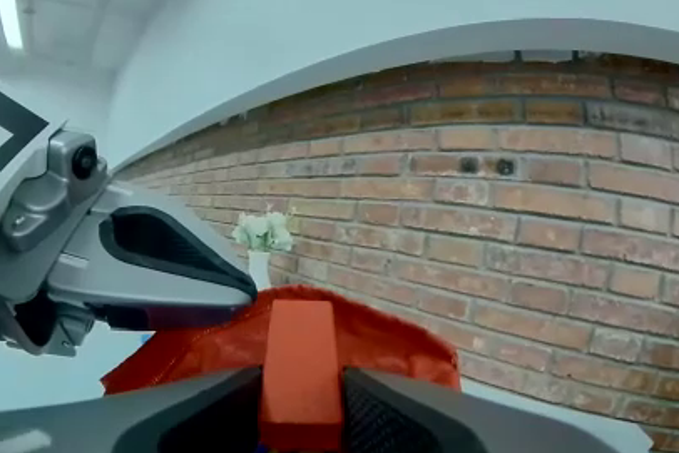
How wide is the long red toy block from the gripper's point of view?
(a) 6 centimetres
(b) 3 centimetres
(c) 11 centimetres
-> (b)
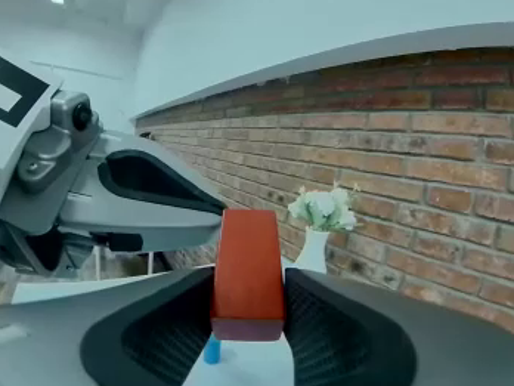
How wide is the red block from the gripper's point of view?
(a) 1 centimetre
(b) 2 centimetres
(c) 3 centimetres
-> (c)
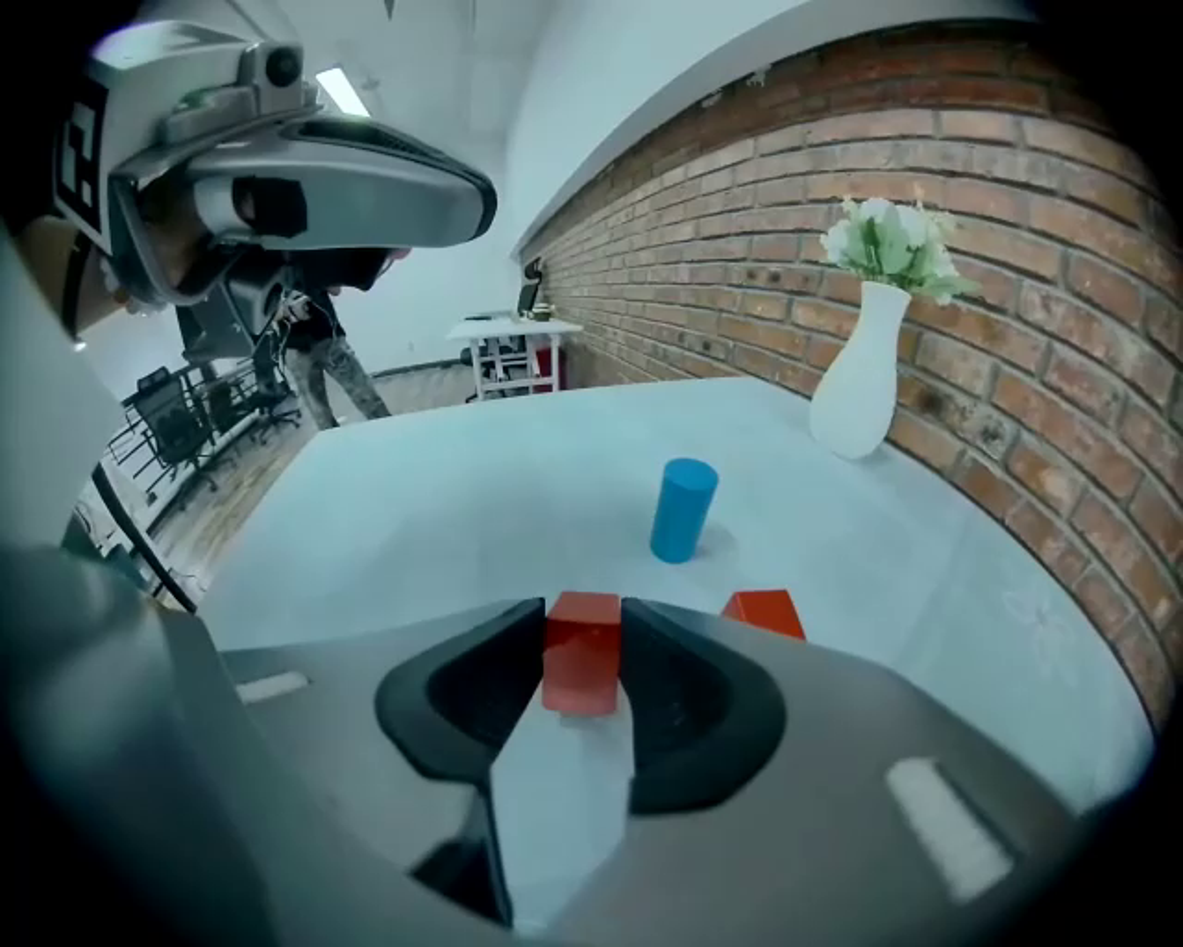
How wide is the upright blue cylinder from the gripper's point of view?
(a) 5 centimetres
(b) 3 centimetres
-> (b)
